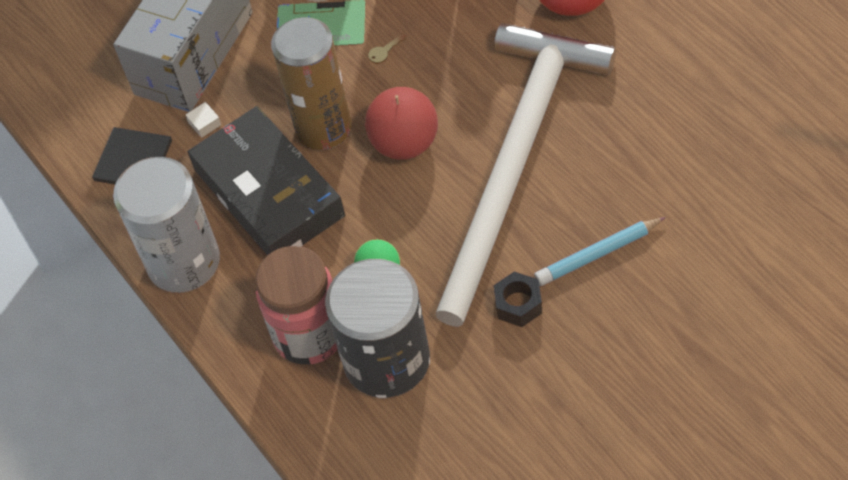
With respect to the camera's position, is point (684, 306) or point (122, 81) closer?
point (684, 306)

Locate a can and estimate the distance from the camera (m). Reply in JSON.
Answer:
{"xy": [312, 83], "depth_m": 1.405}

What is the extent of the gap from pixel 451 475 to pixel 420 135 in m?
0.312

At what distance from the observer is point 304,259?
1.314 m

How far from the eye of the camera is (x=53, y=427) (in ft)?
6.841

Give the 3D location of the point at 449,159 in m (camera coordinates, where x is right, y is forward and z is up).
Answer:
(0.023, 1.476, 0.073)

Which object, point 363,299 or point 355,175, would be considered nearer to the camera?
point 363,299

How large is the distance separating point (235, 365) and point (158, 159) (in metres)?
0.187

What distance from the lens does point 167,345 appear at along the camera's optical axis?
2.133m

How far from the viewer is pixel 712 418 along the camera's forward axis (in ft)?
4.318

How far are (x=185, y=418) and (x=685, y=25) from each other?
2.906ft

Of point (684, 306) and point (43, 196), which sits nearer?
point (684, 306)

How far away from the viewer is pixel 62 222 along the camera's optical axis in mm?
2160

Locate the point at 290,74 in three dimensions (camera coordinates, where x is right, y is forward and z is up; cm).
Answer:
(-11.5, 139.7, 14.3)

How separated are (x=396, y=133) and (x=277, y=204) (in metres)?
0.122

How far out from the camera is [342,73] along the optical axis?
1540mm

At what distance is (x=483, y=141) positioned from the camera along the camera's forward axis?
4.864ft

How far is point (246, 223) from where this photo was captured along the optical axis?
4.699ft

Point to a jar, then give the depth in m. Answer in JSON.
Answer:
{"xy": [296, 304], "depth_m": 1.293}
